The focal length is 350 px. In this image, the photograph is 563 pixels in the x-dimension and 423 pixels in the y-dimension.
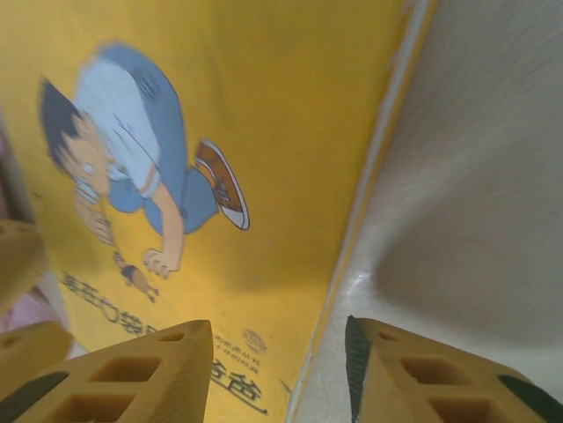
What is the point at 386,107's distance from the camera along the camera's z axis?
73 millimetres

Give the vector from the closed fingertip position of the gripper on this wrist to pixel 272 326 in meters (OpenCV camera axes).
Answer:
(-0.003, 0.007, 0.028)

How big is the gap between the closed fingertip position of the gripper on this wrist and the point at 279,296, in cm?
2.0

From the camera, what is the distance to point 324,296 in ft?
0.340

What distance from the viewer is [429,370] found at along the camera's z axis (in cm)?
7.2

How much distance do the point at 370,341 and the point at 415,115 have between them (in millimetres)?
50

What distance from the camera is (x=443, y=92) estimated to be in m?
0.068

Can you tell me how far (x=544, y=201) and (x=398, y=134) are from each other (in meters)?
0.031

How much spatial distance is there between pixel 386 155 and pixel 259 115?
0.106 ft

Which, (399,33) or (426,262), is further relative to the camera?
(426,262)

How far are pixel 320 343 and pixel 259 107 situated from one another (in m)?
0.081

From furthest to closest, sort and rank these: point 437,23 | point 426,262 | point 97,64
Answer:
point 97,64
point 426,262
point 437,23

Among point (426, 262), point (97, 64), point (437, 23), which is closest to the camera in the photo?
point (437, 23)

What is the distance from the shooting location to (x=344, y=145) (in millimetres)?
79

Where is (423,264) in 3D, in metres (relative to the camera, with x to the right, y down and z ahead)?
(0.036, 0.014, 0.087)

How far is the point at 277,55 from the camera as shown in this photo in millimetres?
77

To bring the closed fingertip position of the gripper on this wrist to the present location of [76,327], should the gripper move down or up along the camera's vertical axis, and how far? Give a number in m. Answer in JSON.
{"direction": "down", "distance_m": 0.044}

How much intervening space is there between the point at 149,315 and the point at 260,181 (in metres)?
0.106

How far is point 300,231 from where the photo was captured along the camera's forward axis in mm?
96

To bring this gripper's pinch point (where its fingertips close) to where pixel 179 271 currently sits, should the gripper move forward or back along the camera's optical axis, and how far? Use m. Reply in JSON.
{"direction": "forward", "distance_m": 0.042}

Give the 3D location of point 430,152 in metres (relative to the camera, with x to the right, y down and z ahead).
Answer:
(0.032, -0.012, 0.074)

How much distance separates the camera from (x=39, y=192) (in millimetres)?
168

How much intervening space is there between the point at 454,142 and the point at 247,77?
49 millimetres

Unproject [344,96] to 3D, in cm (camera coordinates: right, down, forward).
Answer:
(1.4, -2.4, 7.4)

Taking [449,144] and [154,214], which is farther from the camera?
[154,214]

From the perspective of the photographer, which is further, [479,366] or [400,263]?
[400,263]

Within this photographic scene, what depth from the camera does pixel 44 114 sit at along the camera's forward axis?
135 mm
